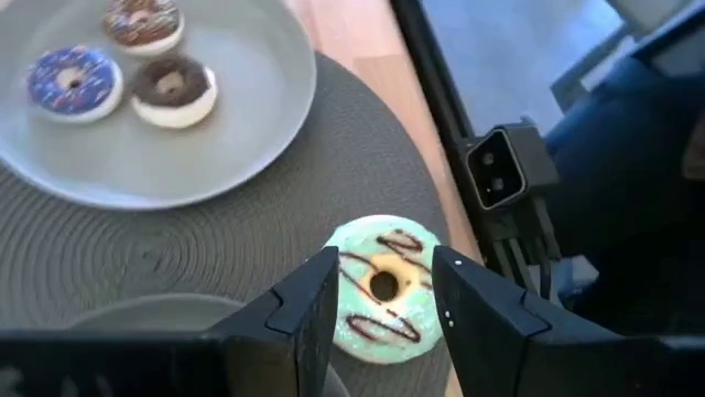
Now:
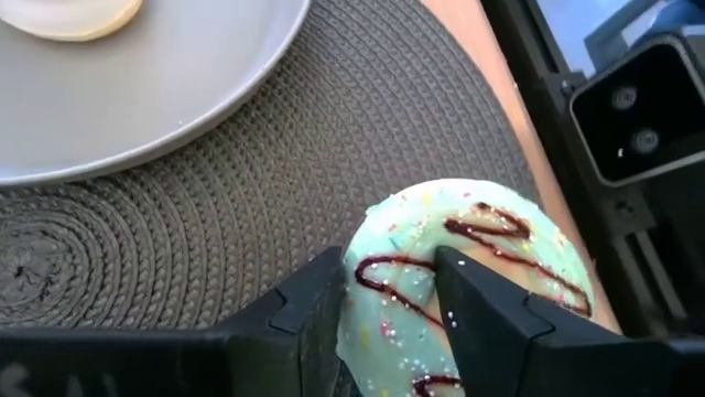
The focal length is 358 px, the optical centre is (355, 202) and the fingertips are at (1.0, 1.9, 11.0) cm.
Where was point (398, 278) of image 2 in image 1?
[346, 264]
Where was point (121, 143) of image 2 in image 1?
[202, 186]
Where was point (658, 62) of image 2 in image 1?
[498, 141]
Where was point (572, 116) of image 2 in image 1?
[467, 166]
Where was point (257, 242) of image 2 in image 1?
[272, 244]
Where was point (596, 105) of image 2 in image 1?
[477, 161]
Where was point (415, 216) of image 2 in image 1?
[360, 234]
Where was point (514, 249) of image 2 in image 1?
[414, 256]
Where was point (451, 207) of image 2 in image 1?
[380, 231]
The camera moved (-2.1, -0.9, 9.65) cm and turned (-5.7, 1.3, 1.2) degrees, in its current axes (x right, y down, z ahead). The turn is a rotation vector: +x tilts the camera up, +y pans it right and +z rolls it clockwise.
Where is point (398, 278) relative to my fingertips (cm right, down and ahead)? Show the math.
Match in image 1: (346, 264)
Lens distortion: small
Without the rotation = (346, 264) rotated by (5.7, -1.3, -1.2) degrees = (339, 228)
Parallax in x = 339 − 398 = -59 px
Pixels from centre = 339 − 355 = -16 px
Depth = (focal length × move right − pixels from centre × move ahead) ÷ parallax = (358 × (-2.1) − (-16) × 9.65) ÷ (-59) = (-751.8 − (-154.4)) ÷ (-59) = -597.4 ÷ (-59) = 10.1 cm
Right of the camera = (x − centre x) × depth ÷ focal length = (398 − 355) × 10.1 ÷ 358 = 1.2 cm
Down from the camera = (y − centre y) × depth ÷ focal length = (278 − 202) × 10.1 ÷ 358 = 2.1 cm
From the fingertips = (right, down, depth) − fingertips = (1.2, 2.1, 10.1) − (1.0, 1.9, 11.0) = (0.2, 0.2, -0.9) cm
Would the fingertips close on that exact spot? yes
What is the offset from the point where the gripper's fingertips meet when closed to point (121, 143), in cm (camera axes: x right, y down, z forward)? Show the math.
Match in image 1: (202, 186)
Lens distortion: small
Without the rotation = (202, 186) rotated by (5.7, -1.3, -1.2) degrees = (190, 153)
Parallax in x = 190 − 121 = 69 px
Pixels from centre = 190 − 355 = -165 px
Depth = (focal length × move right − pixels from centre × move ahead) ÷ parallax = (358 × (-2.1) − (-165) × 9.65) ÷ 69 = (-751.8 − (-1592.25)) ÷ 69 = 840.45 ÷ 69 = 12.2 cm
Right of the camera = (x − centre x) × depth ÷ focal length = (121 − 355) × 12.2 ÷ 358 = -8.0 cm
Down from the camera = (y − centre y) × depth ÷ focal length = (143 − 202) × 12.2 ÷ 358 = -2.0 cm
From the fingertips = (right, down, depth) − fingertips = (-8.0, -2.0, 12.2) − (1.0, 1.9, 11.0) = (-9.0, -3.9, 1.2) cm
Would the fingertips close on that exact spot? no
